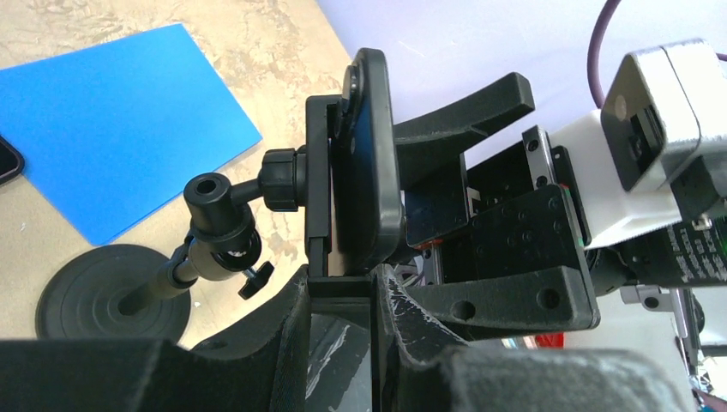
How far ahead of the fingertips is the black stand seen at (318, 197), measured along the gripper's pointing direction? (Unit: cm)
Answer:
Still 2.0 cm.
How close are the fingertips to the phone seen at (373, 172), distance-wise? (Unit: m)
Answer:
About 0.052 m straight-line.
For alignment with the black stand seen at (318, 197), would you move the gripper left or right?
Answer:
left
